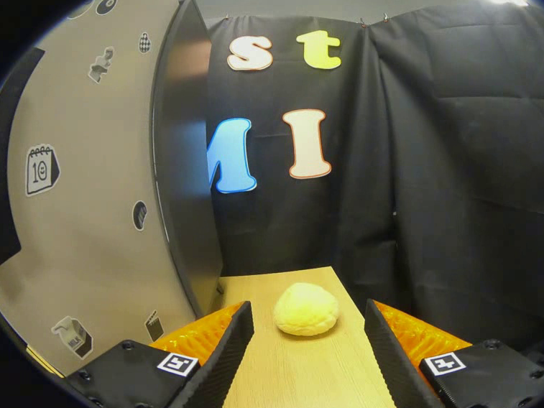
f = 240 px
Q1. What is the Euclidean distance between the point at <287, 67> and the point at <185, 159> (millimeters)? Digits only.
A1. 675

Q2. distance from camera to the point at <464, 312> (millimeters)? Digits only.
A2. 521

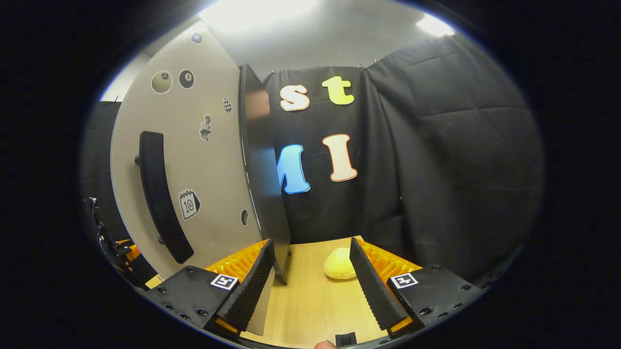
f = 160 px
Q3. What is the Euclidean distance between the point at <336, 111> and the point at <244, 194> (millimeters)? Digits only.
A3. 822

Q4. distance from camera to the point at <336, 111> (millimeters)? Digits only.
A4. 897

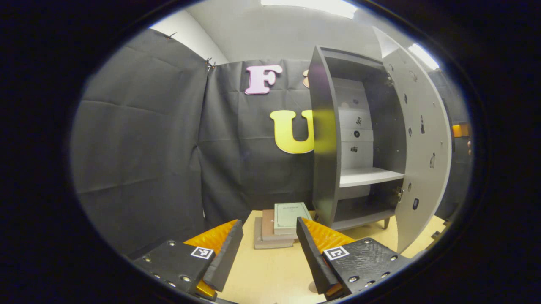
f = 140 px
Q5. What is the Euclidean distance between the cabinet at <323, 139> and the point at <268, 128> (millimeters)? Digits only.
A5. 420

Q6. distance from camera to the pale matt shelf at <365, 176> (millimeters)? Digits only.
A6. 440

